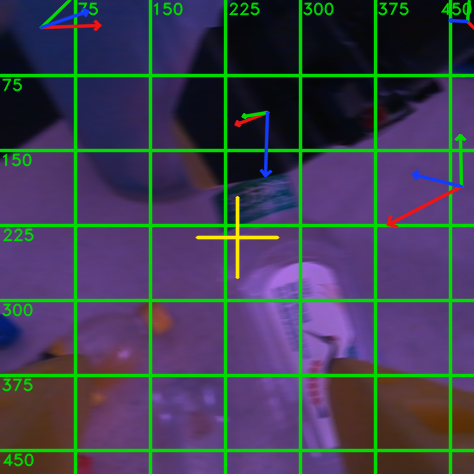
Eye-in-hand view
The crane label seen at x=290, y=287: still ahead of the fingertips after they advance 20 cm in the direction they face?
no
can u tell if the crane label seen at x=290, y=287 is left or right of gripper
Right, that's it.
